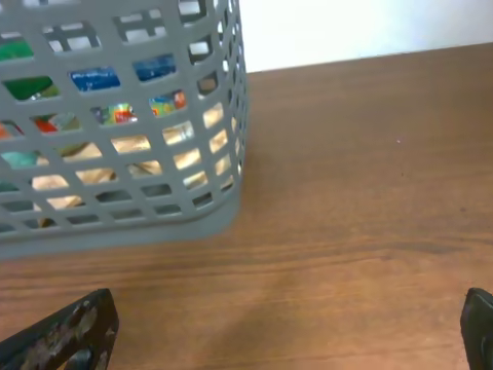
With 22 centimeters more along my pointing direction, would I still be short of the basket near [120, 210]? (yes/no)
Answer:
no
Is the gripper currently to the right of the basket near [120, 210], so that it must move left? (yes/no)
Answer:
yes
